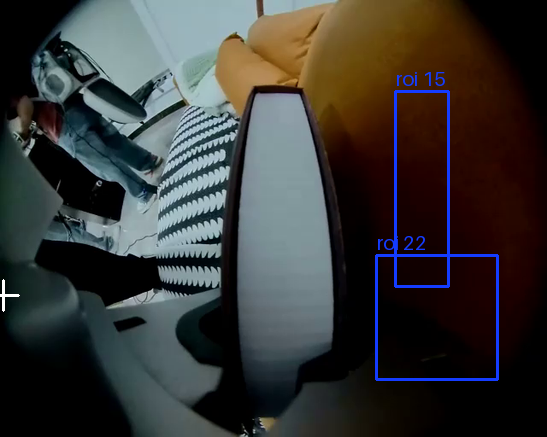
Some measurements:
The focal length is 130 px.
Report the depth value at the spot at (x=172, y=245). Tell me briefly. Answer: 28.6 centimetres, roughly.
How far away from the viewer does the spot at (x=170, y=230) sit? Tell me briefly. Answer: About 29.3 centimetres from the camera.
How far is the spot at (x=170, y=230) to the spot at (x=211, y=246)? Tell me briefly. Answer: Close to 14.7 centimetres.
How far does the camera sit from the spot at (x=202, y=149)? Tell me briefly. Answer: 31.6 centimetres.
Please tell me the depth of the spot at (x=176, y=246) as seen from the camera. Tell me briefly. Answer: Roughly 28.0 centimetres from the viewpoint.
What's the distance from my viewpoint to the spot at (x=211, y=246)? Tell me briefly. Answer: Around 26.7 centimetres.
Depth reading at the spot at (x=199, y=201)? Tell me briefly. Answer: That's 28.8 centimetres.
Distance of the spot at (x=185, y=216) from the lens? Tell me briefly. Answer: I'd say 28.9 centimetres.
